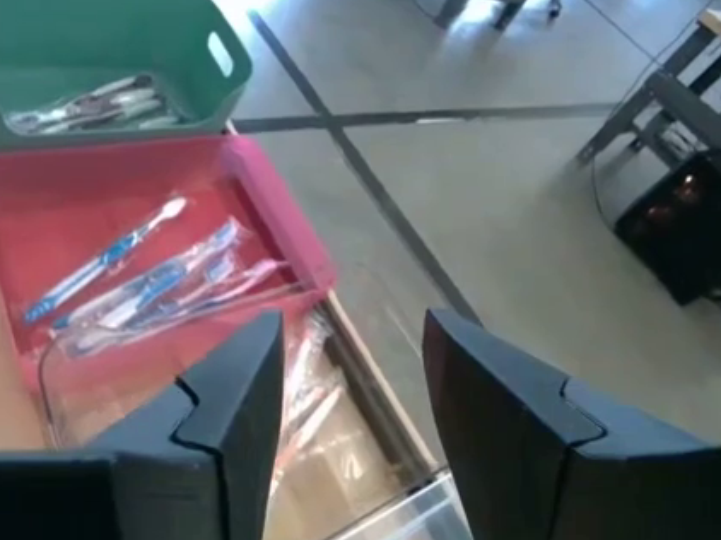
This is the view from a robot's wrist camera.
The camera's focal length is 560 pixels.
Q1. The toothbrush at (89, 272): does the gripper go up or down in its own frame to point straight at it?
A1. down

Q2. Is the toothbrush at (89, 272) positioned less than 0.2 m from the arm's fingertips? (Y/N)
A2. N

